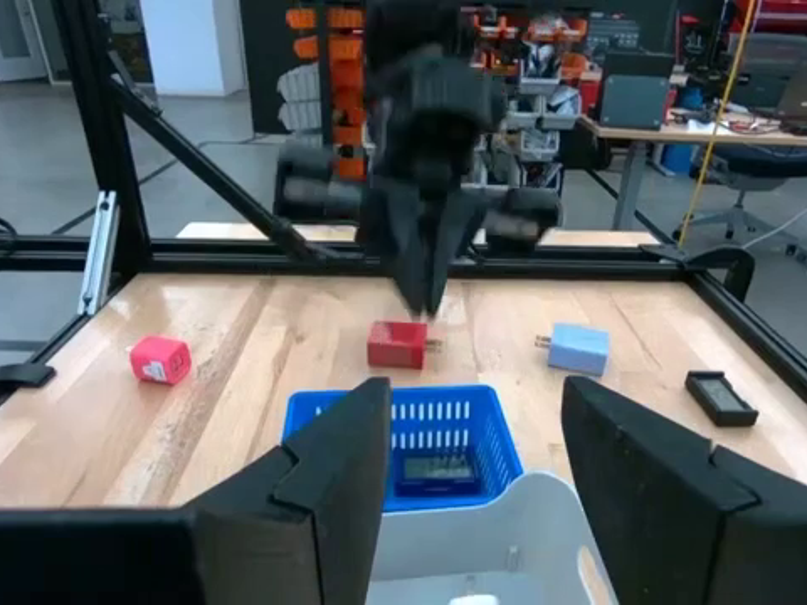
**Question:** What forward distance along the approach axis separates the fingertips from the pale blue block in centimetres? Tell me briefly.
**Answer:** Something like 36.8 cm.

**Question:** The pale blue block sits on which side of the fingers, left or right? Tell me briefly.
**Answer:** Right, judging by the image.

